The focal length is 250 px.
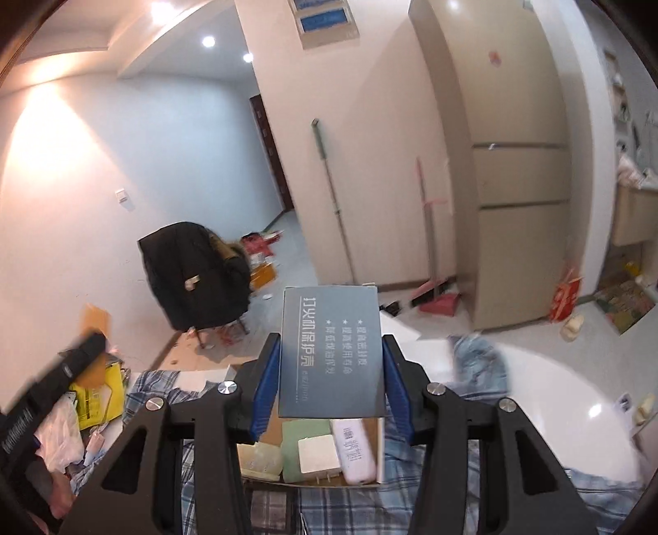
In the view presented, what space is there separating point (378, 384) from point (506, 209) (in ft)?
3.484

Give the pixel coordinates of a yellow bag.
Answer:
(99, 395)

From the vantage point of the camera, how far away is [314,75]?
1.077 meters

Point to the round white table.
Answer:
[555, 395]

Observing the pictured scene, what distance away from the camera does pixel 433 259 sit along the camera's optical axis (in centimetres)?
128.3

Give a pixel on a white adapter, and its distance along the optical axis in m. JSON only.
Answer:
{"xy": [319, 455], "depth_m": 0.241}

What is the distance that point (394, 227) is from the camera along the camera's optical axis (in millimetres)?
1467

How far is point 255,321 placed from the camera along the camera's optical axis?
1.852 m

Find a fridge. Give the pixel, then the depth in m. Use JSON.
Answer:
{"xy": [518, 165], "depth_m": 0.716}

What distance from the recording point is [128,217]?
4.869 ft

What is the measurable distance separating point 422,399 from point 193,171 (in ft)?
9.346

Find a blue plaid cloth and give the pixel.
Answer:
(473, 502)

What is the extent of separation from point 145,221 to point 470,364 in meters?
2.253

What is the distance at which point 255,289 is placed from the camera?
2.218 metres

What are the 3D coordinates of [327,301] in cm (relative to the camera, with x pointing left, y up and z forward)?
(0.0, -1.3, 12.5)

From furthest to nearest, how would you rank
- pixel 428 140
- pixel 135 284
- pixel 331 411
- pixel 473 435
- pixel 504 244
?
pixel 135 284, pixel 428 140, pixel 504 244, pixel 331 411, pixel 473 435

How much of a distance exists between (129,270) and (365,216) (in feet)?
5.756

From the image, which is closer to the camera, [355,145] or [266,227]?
[355,145]

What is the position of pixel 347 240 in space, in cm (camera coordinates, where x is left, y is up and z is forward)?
(-12.2, 21.7, 156.5)

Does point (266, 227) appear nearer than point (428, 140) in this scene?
No

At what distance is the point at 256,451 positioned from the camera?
225mm

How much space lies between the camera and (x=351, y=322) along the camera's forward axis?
0.384ft

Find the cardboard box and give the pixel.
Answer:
(272, 428)
